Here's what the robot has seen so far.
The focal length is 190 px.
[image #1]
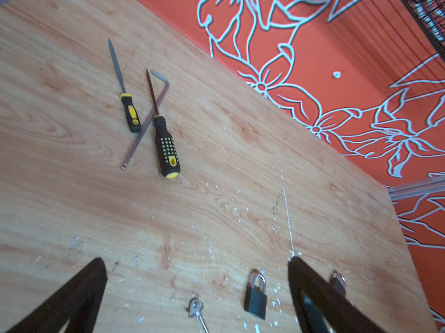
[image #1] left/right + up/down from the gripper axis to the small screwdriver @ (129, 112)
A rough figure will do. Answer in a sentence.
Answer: Pointing the fingers straight at the small screwdriver @ (129, 112) calls for a shift of 93 millimetres to the left and 22 millimetres up.
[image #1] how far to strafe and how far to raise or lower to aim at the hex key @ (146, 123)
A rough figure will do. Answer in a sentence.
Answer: To point right at the hex key @ (146, 123), I need to shift 73 millimetres to the left and 4 millimetres up.
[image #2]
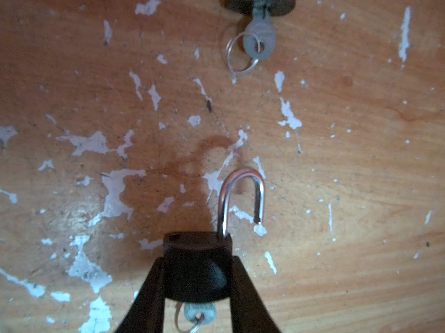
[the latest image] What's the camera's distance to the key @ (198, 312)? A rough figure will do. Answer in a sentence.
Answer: The camera's distance to the key @ (198, 312) comes out to 113 millimetres.
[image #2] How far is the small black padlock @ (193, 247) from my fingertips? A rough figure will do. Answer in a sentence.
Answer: The distance from the fingertips to the small black padlock @ (193, 247) is 18 millimetres.
